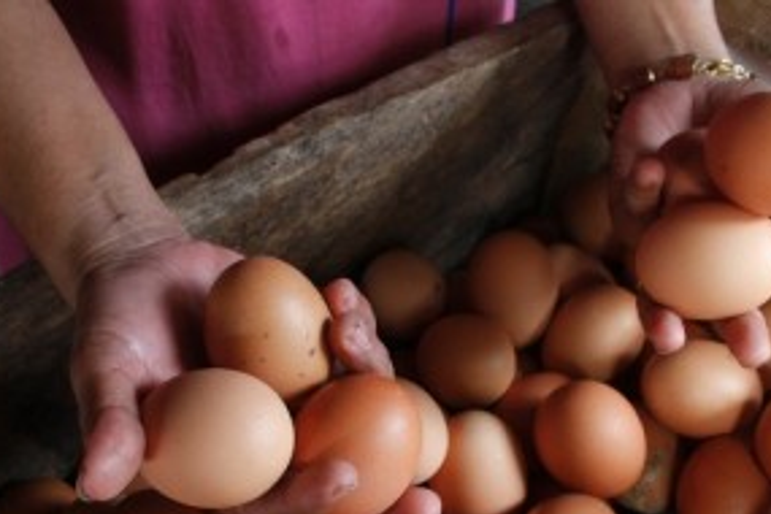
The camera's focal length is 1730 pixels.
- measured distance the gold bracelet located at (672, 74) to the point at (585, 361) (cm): 12.3
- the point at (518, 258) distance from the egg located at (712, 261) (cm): 14.5
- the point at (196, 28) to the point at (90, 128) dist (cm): 8.7
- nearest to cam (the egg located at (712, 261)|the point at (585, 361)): egg located at (712, 261)
